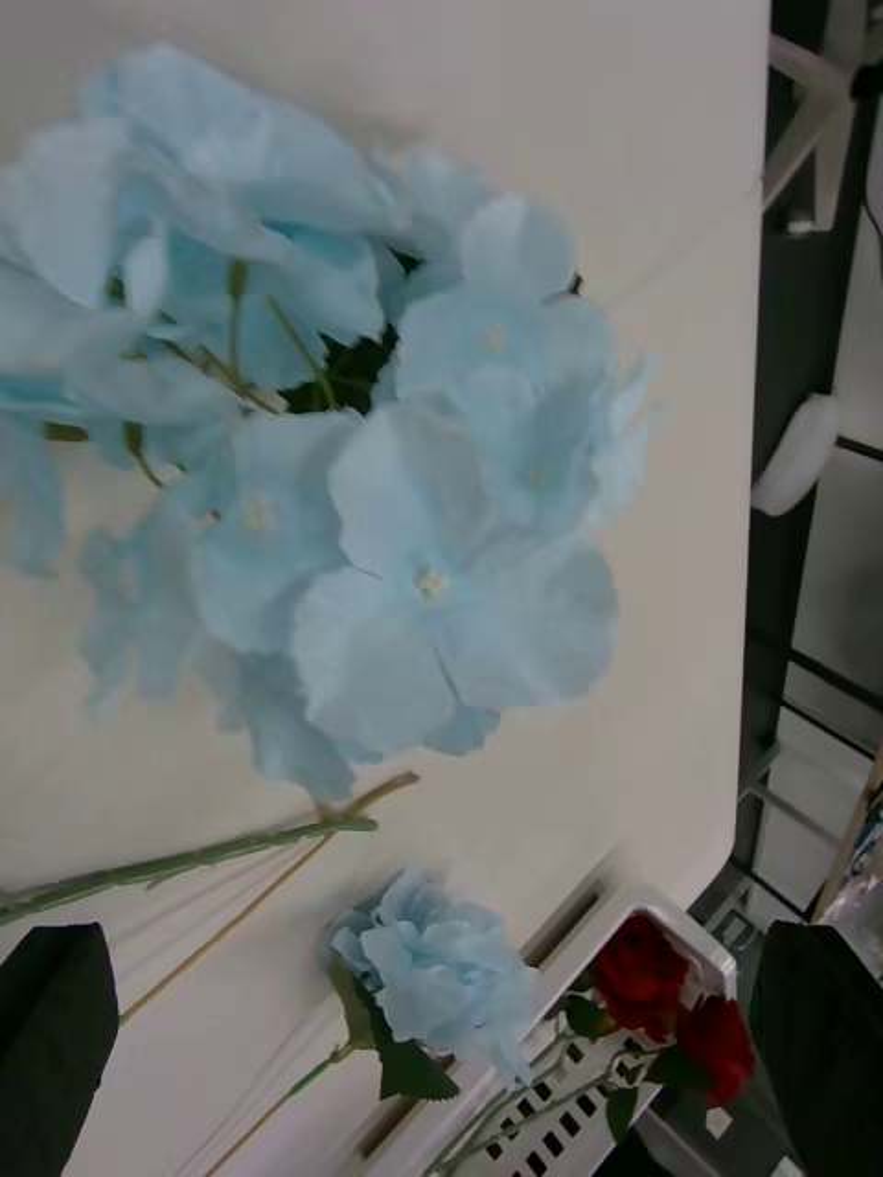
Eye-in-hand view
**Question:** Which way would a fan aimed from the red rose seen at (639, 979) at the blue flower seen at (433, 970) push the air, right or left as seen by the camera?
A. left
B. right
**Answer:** A

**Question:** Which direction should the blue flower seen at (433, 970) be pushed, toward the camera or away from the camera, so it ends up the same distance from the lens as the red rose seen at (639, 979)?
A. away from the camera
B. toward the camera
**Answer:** A

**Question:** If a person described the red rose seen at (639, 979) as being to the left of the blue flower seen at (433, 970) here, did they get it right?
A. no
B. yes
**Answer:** A

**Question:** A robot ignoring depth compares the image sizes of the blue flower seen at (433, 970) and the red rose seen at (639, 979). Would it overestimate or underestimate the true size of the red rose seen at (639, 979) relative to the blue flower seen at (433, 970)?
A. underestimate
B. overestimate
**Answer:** A

